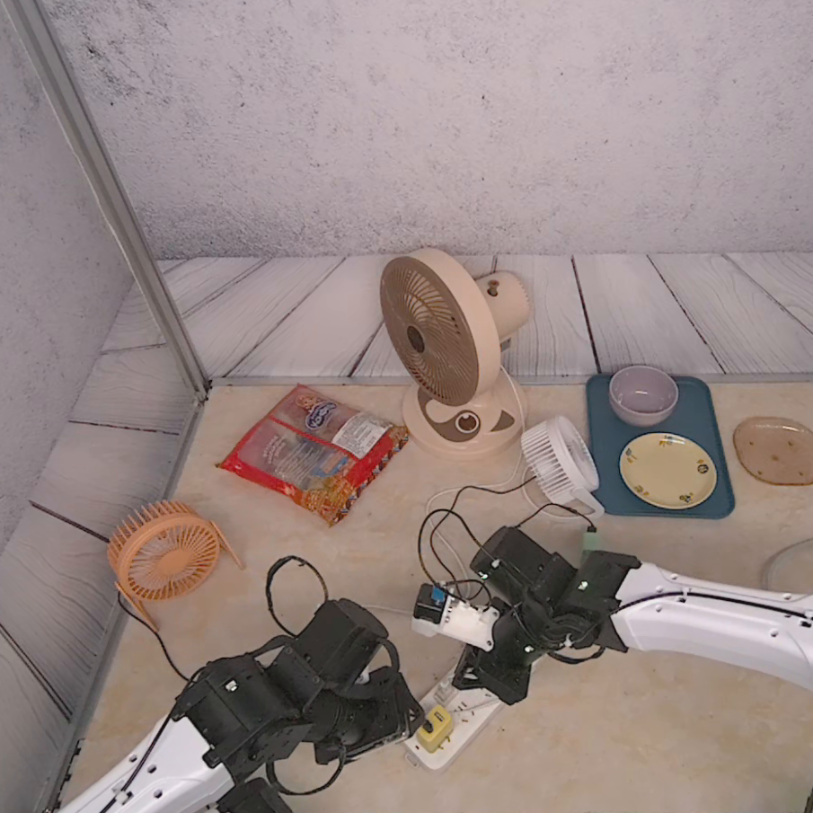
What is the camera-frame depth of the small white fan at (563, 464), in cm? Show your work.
Edge pixels: (541, 420), (585, 508)
Physical size ≈ 14.7 cm
Size in pixels = √((585 − 541)² + (508 − 420)²) = 98 px
Focal length ≈ 680 px
Depth = focal length × physical size ÷ size in pixels = 680 × 14.7 ÷ 98 = 102.0 cm
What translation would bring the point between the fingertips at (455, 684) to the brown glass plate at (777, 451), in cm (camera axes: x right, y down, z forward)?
52.3, -25.7, 34.6
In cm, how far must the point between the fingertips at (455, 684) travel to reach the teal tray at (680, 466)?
52.4
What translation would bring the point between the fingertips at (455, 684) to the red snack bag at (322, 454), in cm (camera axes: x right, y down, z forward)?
-22.2, -25.5, 29.0
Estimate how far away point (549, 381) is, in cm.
126.4
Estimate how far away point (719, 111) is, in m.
0.913
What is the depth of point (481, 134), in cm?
93.6
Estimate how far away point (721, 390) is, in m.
1.227
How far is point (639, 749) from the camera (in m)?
0.827
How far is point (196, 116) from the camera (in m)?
0.914
